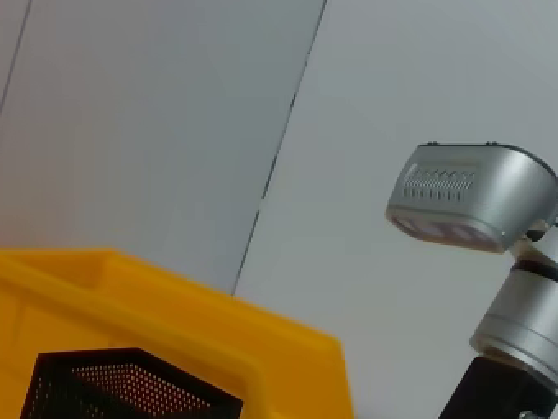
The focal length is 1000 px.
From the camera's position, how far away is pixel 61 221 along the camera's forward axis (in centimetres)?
69.1

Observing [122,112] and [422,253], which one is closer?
[122,112]

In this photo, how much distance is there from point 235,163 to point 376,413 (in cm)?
27.1

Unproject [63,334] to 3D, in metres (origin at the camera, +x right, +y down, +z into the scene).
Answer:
(-0.121, 0.070, 0.559)

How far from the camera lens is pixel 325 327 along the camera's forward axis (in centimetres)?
95.8

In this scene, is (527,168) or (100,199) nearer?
(527,168)

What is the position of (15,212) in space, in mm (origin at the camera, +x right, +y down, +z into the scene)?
(-169, 2, 644)

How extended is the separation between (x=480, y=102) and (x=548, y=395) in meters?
0.462

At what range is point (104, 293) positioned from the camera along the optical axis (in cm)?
69.1

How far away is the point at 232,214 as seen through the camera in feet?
3.057

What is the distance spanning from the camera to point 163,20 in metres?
0.727

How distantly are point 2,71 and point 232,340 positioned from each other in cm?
22.3

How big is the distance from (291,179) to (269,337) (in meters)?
0.342

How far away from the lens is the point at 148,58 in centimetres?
72.5

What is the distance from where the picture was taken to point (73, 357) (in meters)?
0.472

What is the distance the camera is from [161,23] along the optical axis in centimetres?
72.7

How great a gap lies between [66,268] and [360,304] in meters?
0.372

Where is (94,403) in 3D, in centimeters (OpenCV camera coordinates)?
(-8.0, 8.4, 43.2)

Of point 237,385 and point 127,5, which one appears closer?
point 237,385

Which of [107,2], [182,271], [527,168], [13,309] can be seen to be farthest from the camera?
[182,271]

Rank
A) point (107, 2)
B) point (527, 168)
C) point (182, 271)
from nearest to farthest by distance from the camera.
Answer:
1. point (527, 168)
2. point (107, 2)
3. point (182, 271)

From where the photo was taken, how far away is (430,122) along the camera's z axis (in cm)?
92.4

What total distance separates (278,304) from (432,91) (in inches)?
9.95
